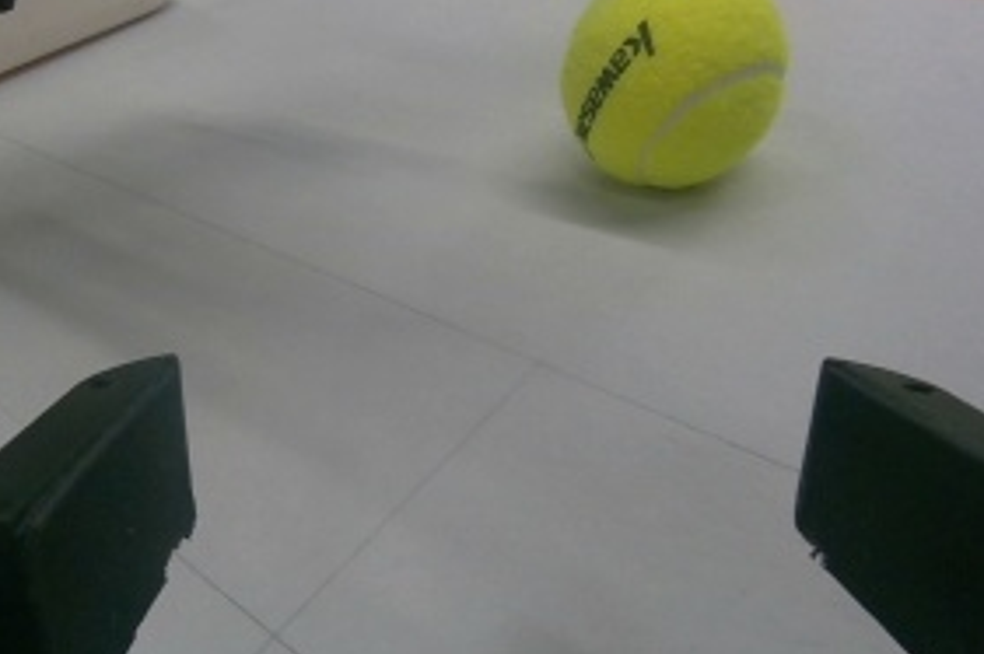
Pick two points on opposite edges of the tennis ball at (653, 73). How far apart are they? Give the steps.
Real size ~ 6.2 cm
Opposite edges: (562, 73), (782, 73)
Size in pixels = 782 - 562 = 220 px
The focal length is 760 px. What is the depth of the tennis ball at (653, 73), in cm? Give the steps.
Depth = focal length * real size / size in pixels = 760 * 6.2 / 220 = 21.4 cm
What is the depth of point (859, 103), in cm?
27.7
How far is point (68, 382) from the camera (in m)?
0.211
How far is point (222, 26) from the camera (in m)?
0.421
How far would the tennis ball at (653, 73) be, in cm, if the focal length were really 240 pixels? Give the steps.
Depth = focal length * real size / size in pixels = 240 * 6.2 / 220 = 6.8 cm
